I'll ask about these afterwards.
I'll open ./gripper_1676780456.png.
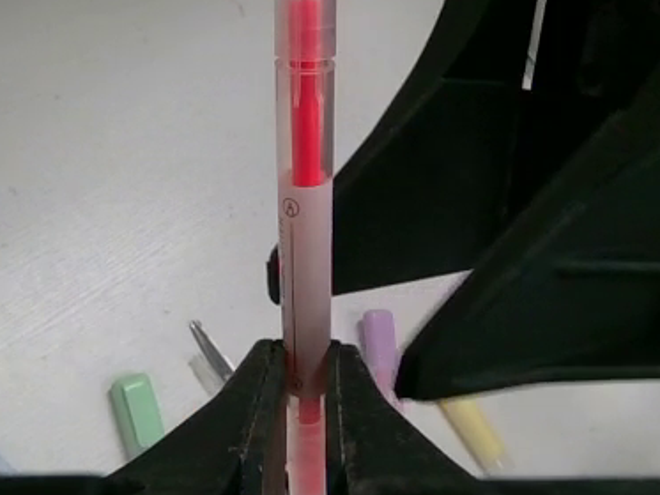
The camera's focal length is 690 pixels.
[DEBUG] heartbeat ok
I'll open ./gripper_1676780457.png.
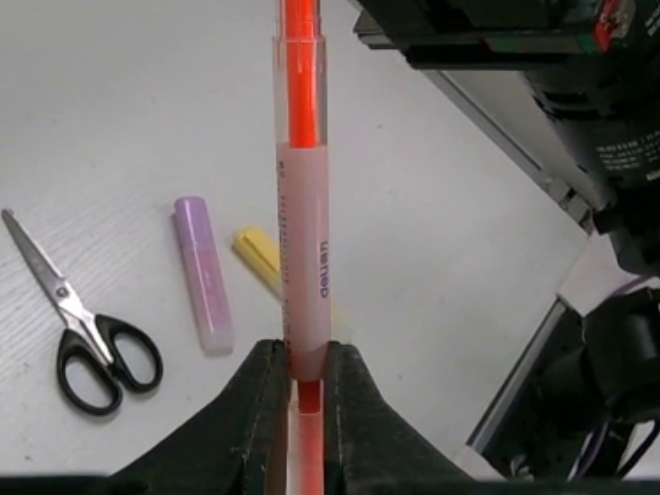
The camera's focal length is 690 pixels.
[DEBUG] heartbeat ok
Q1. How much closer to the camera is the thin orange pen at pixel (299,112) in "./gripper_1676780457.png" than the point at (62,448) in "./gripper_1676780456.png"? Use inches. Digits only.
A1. 10.8

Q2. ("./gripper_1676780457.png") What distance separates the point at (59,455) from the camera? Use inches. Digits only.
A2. 15.8

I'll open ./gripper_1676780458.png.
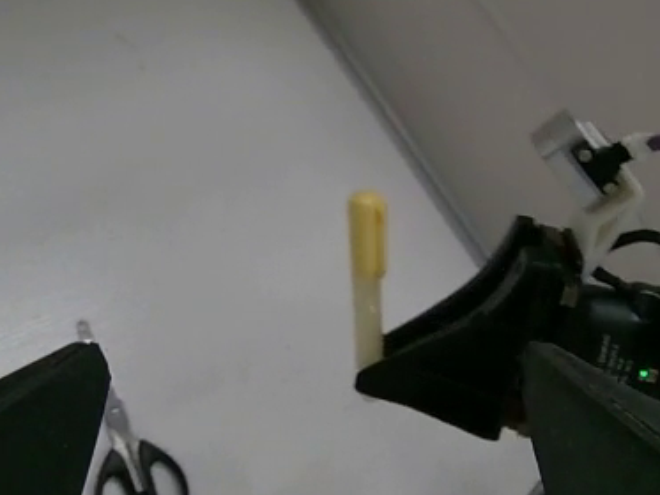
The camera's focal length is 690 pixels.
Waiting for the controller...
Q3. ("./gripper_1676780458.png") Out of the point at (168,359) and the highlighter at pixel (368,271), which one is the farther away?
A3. point at (168,359)

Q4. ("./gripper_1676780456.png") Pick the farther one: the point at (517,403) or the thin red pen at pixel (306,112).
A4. point at (517,403)

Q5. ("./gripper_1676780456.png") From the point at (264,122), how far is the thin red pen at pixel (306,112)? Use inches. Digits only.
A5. 17.5

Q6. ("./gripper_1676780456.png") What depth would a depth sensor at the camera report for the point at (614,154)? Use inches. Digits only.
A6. 5.1

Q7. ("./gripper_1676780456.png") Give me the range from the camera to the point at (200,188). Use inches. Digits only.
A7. 19.7

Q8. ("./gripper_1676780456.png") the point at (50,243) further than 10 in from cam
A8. yes

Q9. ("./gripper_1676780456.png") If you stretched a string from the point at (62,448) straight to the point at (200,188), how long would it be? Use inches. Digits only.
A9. 7.9

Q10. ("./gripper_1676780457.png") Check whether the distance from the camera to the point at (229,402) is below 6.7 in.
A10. yes

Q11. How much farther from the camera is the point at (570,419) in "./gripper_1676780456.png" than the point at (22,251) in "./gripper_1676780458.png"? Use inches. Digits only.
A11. 3.0

